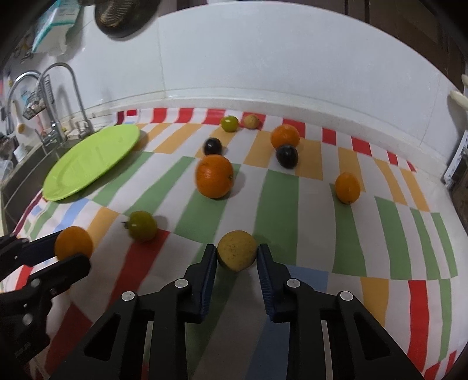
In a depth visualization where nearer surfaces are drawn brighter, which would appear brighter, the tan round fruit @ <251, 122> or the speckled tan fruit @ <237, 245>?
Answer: The speckled tan fruit.
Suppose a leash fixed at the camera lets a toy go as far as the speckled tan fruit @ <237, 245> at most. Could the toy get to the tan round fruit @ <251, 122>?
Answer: No.
